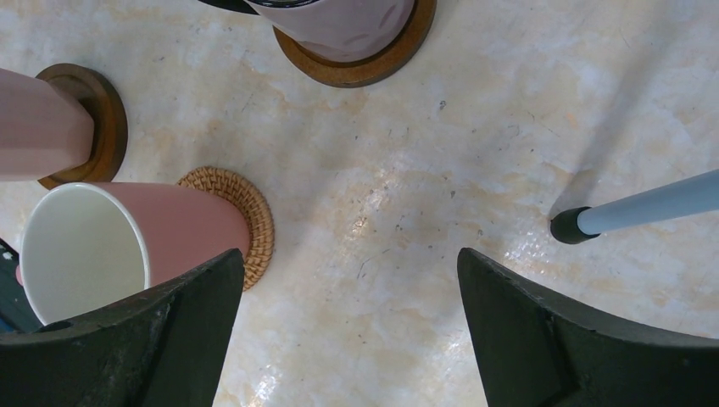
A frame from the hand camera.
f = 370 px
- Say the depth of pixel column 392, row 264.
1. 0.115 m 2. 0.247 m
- 2
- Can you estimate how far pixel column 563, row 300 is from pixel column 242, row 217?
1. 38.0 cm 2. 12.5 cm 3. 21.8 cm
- 3
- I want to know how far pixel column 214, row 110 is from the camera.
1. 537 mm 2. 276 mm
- 2
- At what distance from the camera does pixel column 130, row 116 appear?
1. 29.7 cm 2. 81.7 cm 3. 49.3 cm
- 1
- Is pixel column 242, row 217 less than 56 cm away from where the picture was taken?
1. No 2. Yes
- 2
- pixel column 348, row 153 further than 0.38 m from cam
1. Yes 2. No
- 2
